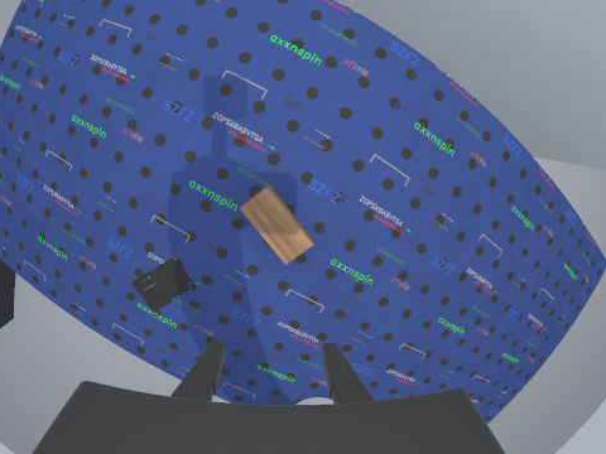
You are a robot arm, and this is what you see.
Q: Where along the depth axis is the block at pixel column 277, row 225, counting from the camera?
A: Approximately 0.351 metres.
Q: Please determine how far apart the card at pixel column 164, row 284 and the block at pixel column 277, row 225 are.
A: Approximately 0.182 metres.
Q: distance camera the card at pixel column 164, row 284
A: Approximately 0.388 metres.
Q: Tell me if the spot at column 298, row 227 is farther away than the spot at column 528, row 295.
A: No.
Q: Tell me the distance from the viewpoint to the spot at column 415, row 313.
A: Approximately 0.422 metres.
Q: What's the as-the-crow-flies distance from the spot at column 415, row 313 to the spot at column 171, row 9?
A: Approximately 0.532 metres.
